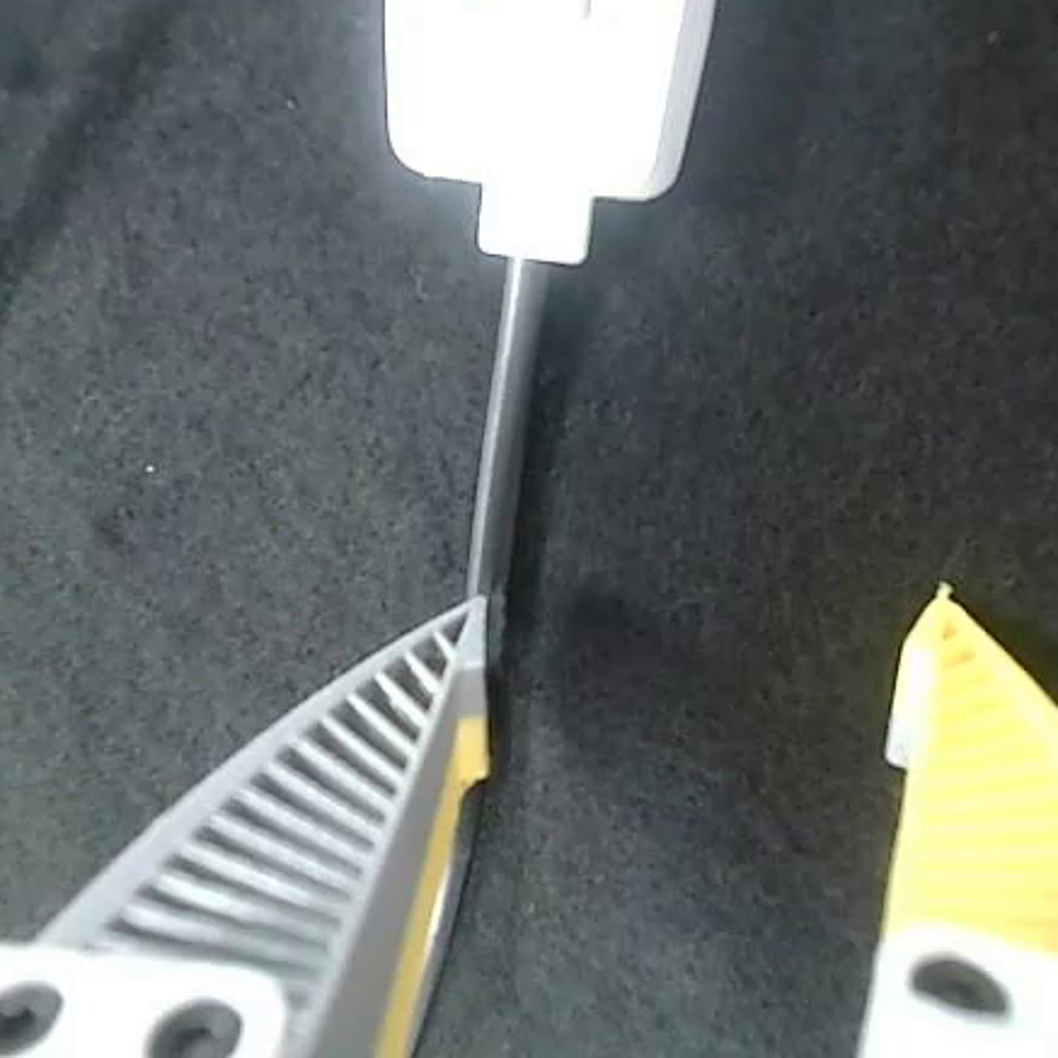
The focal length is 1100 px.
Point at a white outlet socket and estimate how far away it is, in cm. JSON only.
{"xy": [545, 30], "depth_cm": 10.6}
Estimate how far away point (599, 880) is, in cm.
13.3
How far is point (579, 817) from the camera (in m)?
0.133
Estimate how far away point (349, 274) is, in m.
0.132
